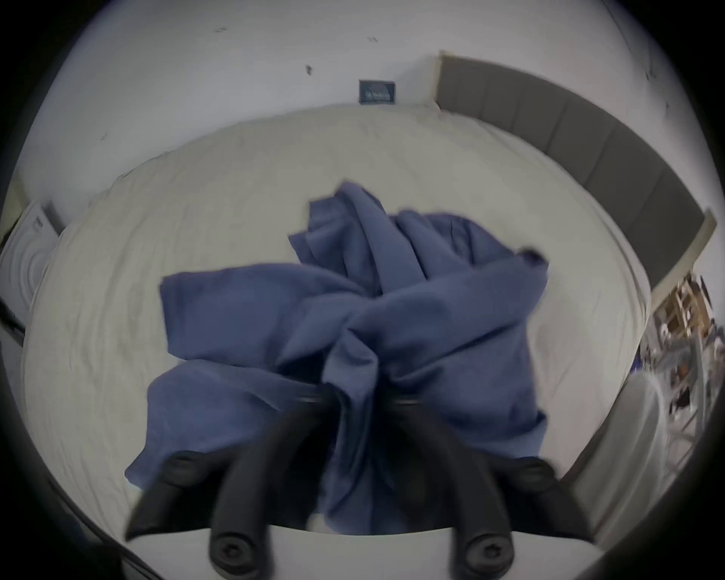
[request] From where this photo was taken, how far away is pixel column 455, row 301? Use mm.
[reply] It's about 136 millimeters away.
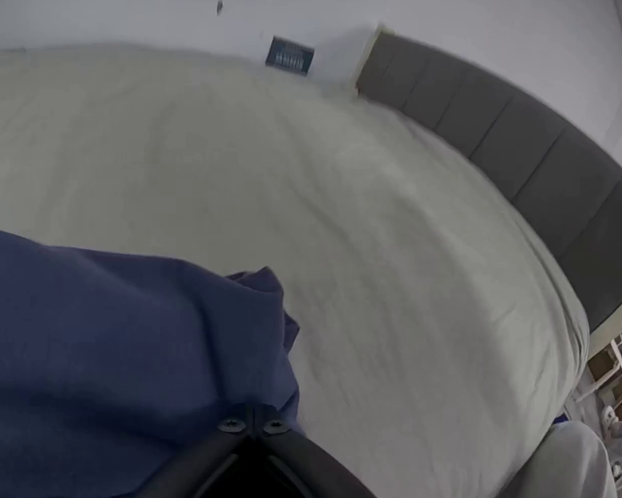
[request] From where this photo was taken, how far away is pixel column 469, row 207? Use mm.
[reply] It's about 419 millimeters away.
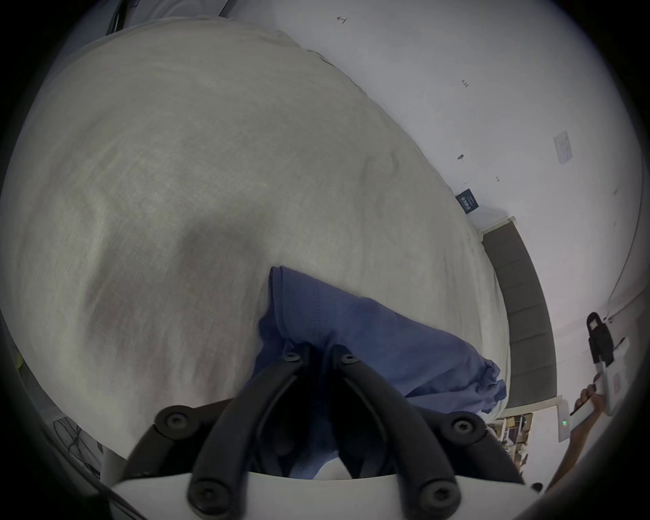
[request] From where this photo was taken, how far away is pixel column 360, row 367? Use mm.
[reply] It's about 79 millimeters away.
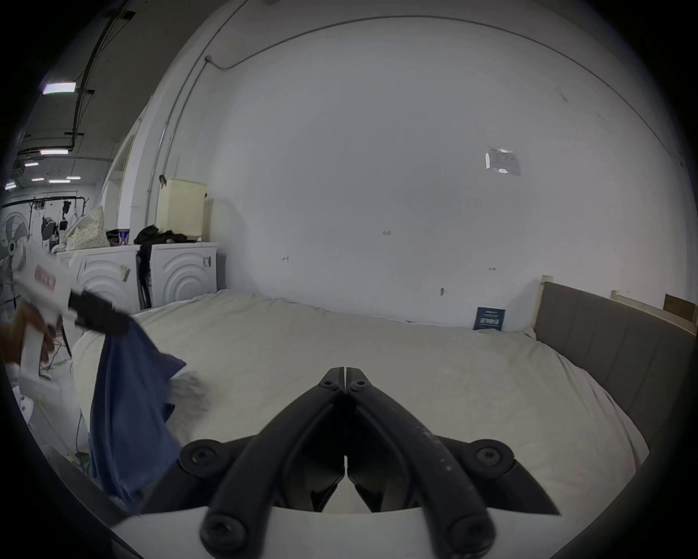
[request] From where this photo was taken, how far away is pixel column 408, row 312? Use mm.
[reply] It's about 1113 millimeters away.
